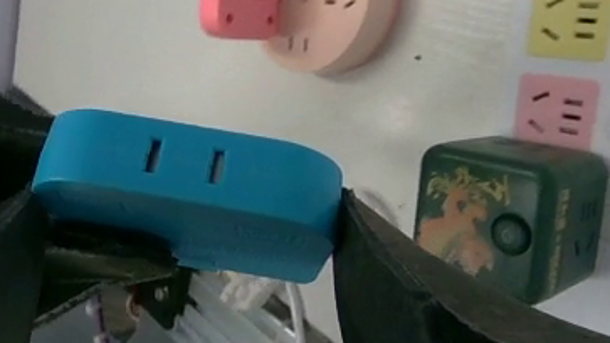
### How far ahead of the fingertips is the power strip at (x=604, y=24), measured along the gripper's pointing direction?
Approximately 13 centimetres.

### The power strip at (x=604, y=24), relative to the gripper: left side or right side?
Right.

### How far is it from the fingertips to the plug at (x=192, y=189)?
Approximately 2 centimetres.

